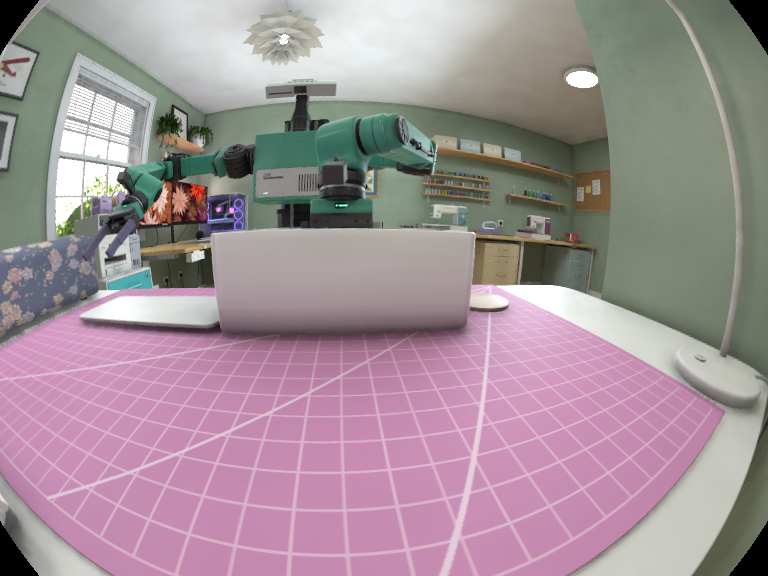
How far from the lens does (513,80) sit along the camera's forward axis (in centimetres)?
181.3

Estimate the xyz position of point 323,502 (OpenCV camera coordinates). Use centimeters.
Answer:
(-3.0, 10.6, 10.2)

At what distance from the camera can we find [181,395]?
165 mm

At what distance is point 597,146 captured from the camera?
8.491ft

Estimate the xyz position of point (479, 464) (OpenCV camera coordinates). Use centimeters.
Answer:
(5.5, 10.2, 12.6)

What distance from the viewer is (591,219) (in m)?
2.97

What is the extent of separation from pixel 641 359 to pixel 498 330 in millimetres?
205

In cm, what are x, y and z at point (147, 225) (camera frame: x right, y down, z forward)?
(-167.9, -44.4, 136.8)

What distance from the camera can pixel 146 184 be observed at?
43.2 cm

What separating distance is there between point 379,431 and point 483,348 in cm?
16.6

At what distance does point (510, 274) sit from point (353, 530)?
307.7 cm

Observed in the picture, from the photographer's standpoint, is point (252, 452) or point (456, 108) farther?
point (456, 108)

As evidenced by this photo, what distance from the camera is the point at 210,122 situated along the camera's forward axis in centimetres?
240.5

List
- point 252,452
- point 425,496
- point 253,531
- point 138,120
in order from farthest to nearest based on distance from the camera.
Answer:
point 138,120 > point 252,452 > point 425,496 > point 253,531

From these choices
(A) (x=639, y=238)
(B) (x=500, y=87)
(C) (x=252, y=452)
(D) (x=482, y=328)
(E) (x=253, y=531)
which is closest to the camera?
(E) (x=253, y=531)

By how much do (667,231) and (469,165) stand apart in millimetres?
3061

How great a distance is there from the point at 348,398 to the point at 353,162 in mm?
275

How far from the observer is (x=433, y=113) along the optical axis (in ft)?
9.11

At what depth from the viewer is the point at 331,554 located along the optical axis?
7.3 cm

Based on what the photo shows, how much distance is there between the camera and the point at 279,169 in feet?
2.25

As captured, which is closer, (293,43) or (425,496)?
(425,496)

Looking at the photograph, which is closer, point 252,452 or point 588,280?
point 252,452

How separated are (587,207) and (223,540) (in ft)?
14.39
